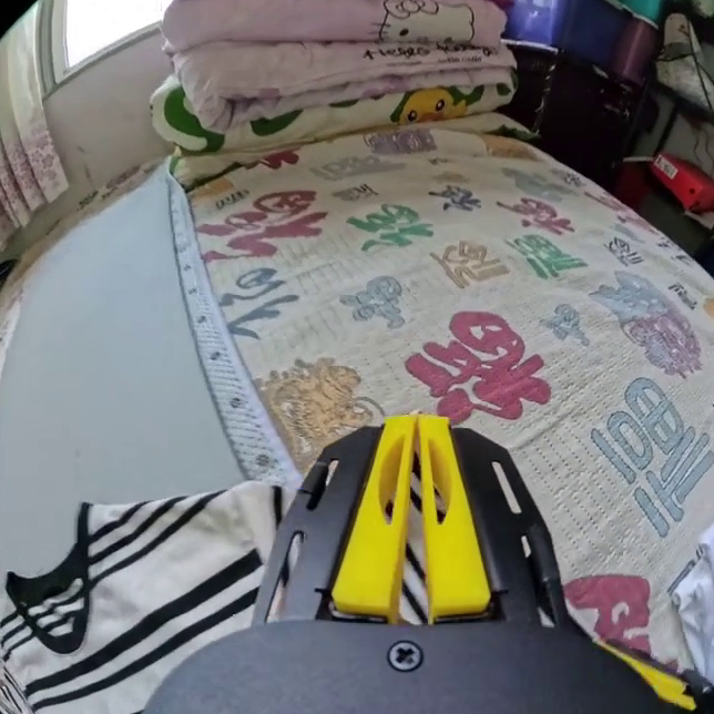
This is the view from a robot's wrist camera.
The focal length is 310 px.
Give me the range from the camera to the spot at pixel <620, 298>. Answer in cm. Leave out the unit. 35.2
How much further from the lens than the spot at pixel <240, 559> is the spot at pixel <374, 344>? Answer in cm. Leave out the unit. 12.6
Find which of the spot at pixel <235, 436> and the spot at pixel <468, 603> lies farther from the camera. spot at pixel <235, 436>
